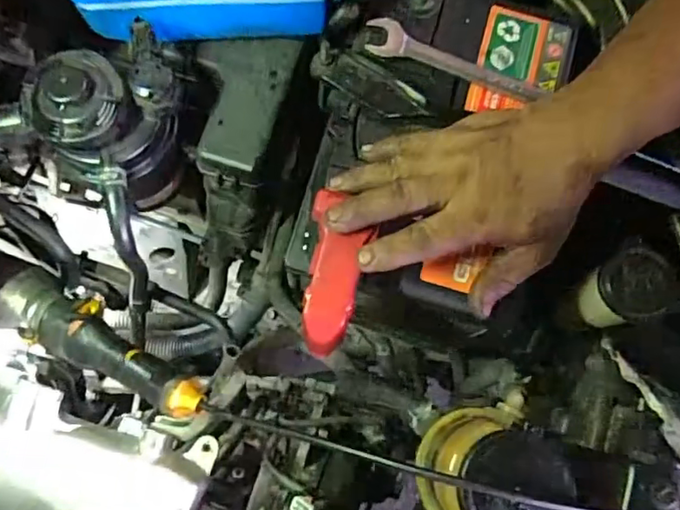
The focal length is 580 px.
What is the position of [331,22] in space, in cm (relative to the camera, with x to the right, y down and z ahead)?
(-0.6, -17.3, 43.2)

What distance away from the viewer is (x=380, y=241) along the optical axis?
0.36 meters

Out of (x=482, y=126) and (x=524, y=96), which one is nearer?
(x=482, y=126)

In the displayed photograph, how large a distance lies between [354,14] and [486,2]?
162 mm

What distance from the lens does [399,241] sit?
35.7 centimetres

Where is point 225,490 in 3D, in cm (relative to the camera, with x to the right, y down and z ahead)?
(-12.2, 25.0, 60.9)

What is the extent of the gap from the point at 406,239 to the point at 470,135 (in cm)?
8.3

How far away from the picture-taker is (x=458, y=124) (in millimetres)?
392

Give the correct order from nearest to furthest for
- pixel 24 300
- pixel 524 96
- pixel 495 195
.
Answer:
pixel 495 195 → pixel 524 96 → pixel 24 300

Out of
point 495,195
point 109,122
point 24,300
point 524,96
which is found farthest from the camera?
point 24,300

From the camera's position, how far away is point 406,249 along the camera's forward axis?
35.8 centimetres

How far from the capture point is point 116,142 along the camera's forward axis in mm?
408

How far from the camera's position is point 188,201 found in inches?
22.48

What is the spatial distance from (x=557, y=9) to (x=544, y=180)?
0.786 feet

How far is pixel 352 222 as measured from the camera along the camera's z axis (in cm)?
35.8

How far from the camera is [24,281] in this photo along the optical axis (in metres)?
0.48

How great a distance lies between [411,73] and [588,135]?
14.1cm

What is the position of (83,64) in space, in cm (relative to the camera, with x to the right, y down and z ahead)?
(-17.2, -12.7, 38.7)

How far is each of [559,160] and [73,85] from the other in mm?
316

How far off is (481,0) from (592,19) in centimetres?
9.7

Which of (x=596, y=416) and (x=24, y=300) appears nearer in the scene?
(x=596, y=416)

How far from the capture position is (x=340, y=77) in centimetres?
43.1
